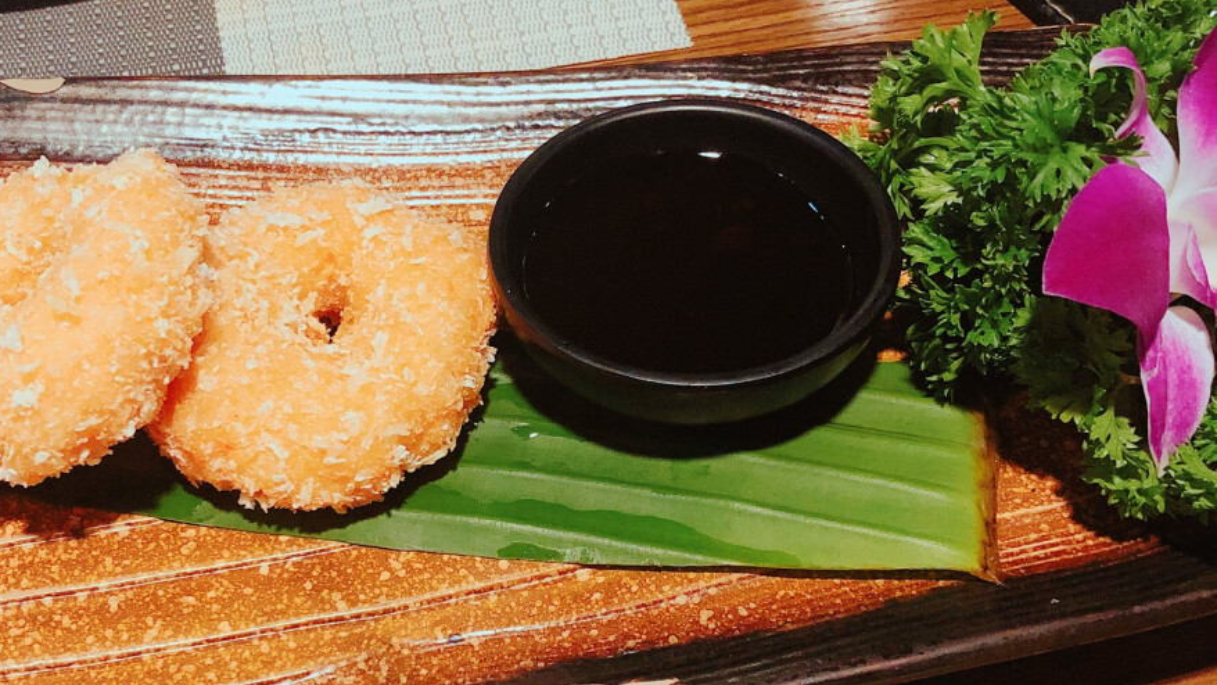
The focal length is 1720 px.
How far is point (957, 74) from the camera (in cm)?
37.3
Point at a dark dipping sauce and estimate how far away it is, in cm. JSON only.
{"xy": [684, 264], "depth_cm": 37.5}
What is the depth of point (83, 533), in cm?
35.9
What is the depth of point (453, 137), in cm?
41.5
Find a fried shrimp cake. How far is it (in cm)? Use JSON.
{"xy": [36, 323], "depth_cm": 33.4}
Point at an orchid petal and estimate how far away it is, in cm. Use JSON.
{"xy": [1115, 248], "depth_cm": 32.0}
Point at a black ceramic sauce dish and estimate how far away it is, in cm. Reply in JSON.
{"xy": [695, 258], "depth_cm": 37.6}
